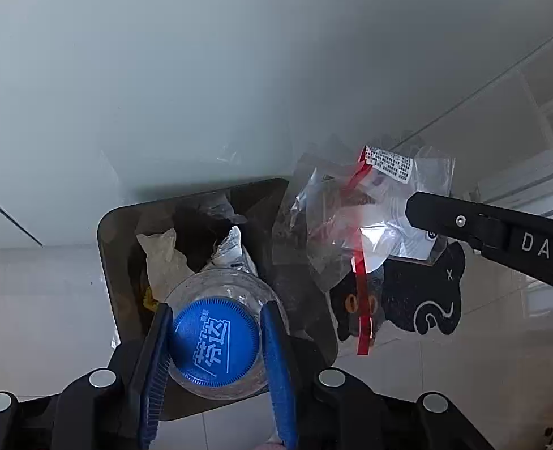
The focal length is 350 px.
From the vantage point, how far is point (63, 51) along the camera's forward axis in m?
0.12

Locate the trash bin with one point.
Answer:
(128,268)

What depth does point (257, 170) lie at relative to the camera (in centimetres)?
32.1

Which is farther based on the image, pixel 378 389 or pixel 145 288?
pixel 378 389

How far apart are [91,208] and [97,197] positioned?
0.04m

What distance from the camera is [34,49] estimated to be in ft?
0.37

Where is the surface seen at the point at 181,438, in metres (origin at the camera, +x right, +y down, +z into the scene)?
(-0.168, 0.418, 0.567)

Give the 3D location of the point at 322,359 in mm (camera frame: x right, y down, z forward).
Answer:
(14, 37, 91)

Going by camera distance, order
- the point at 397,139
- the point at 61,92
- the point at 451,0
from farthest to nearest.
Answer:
the point at 397,139, the point at 61,92, the point at 451,0

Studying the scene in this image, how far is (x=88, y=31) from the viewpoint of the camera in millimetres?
117

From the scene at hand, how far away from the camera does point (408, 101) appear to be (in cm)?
23.1

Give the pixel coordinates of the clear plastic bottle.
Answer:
(218,280)

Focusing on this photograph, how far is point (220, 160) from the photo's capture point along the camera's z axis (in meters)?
0.29

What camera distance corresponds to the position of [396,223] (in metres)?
0.17

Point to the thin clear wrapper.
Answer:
(354,217)

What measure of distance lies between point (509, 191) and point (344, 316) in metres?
0.64

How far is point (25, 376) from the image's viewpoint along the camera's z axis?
0.47 metres

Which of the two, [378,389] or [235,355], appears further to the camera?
[378,389]

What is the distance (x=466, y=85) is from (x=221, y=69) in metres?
0.17

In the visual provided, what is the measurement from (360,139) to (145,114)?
0.18 meters
